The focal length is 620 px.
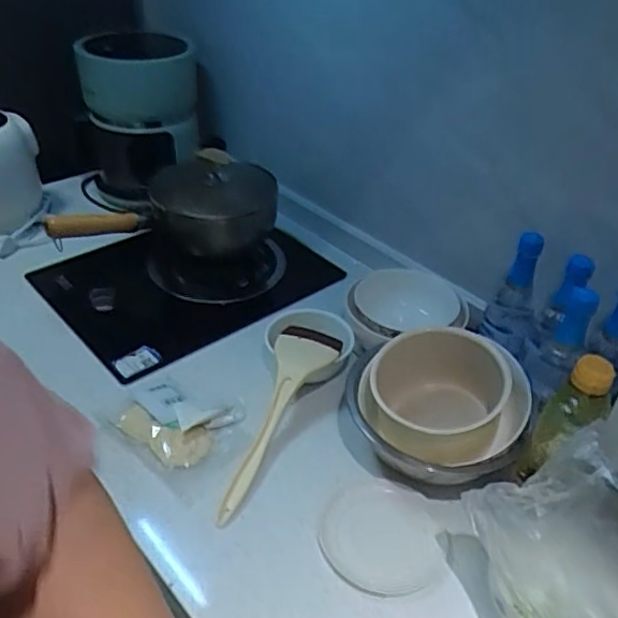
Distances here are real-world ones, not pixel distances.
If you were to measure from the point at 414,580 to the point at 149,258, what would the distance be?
0.643 meters

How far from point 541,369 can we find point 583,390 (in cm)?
24.4

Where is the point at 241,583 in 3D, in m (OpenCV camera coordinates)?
(-0.069, 0.283, 0.641)

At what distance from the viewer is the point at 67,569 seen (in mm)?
330

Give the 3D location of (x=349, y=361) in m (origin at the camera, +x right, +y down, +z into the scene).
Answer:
(0.057, 0.074, 0.878)

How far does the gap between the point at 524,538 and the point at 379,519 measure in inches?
8.18

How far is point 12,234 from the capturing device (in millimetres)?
1119

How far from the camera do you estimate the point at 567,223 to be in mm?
1143

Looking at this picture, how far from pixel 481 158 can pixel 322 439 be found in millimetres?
603

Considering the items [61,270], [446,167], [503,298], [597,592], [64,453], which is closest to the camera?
[64,453]

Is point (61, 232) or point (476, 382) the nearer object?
point (476, 382)

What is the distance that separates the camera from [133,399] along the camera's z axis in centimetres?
81.4

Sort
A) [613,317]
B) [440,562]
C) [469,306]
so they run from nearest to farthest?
[440,562], [613,317], [469,306]

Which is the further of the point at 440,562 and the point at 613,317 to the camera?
the point at 613,317

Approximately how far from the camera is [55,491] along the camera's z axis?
0.350 m

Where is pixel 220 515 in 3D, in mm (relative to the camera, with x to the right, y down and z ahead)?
(-100, 232, 697)

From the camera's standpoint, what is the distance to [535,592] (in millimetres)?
521

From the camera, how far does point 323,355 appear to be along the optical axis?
2.722 ft

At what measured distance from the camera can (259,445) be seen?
0.756m

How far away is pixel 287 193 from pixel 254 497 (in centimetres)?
67.0

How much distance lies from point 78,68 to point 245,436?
31.47 inches

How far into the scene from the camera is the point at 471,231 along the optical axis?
4.172 ft

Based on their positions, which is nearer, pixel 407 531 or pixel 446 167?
pixel 407 531
